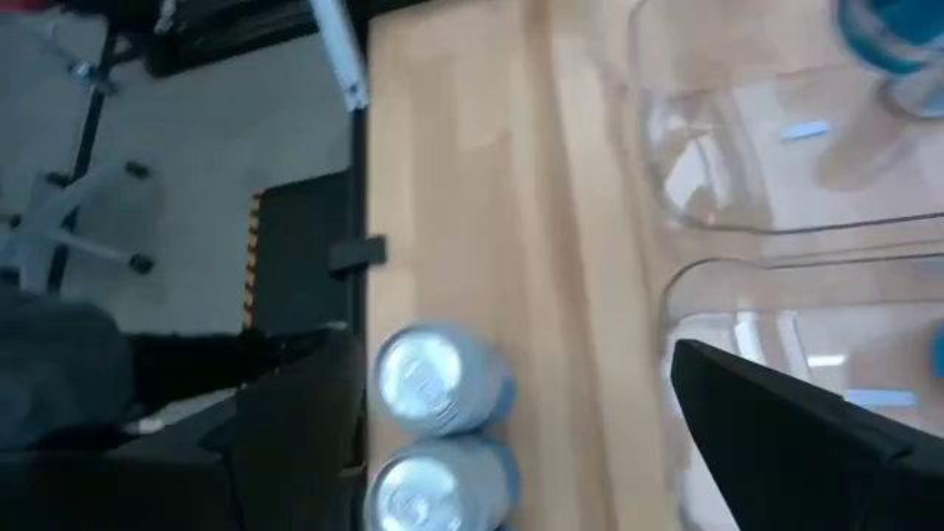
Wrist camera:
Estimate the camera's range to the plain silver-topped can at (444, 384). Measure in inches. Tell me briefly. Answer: Approximately 10.0 inches.
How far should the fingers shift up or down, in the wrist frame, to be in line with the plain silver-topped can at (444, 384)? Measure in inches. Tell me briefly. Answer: 3.6 inches down relative to the gripper axis.
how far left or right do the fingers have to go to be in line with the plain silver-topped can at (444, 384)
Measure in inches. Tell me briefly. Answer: Should be 1.1 inches left.
